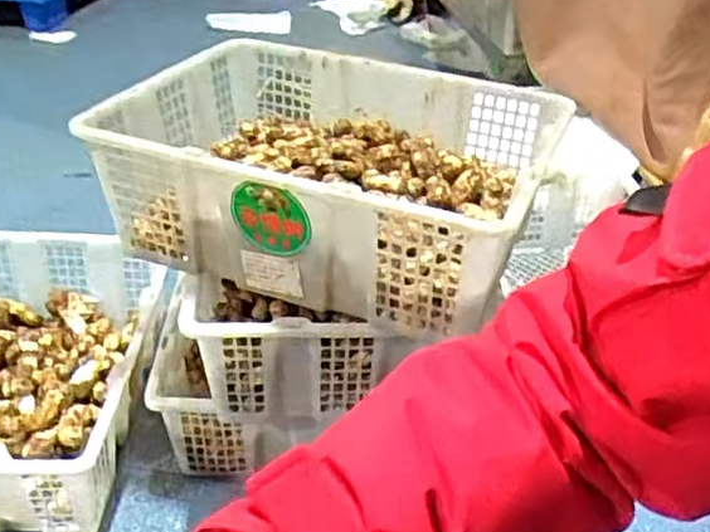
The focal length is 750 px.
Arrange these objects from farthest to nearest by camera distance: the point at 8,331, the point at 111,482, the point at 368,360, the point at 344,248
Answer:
the point at 8,331 → the point at 111,482 → the point at 368,360 → the point at 344,248

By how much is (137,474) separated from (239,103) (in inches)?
20.23

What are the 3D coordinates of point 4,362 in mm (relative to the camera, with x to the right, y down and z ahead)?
(-490, 136, 1049)

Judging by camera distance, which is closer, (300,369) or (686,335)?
(686,335)

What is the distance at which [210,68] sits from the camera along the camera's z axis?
3.060 feet

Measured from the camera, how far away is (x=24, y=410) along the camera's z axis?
980mm

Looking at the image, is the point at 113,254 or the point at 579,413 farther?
the point at 113,254

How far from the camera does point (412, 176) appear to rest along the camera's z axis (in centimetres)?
85.1

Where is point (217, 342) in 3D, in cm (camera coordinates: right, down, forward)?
(-14.4, 8.0, 78.1)

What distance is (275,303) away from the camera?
834mm

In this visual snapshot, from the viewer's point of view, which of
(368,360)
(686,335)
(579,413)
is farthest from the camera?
(368,360)

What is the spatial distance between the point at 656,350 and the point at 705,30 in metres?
1.216

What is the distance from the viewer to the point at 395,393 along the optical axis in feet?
1.208

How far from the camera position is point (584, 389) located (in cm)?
35.2

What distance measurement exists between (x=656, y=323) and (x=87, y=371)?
0.894 meters

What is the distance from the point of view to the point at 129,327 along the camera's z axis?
1.152 meters

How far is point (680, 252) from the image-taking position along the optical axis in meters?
0.301

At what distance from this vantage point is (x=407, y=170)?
0.871 m

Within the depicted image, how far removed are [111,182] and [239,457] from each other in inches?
15.38

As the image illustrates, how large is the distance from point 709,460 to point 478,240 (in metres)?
0.333

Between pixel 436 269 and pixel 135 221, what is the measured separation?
0.339 metres

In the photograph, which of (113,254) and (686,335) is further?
(113,254)

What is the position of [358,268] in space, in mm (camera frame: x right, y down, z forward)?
(3, 3, 752)
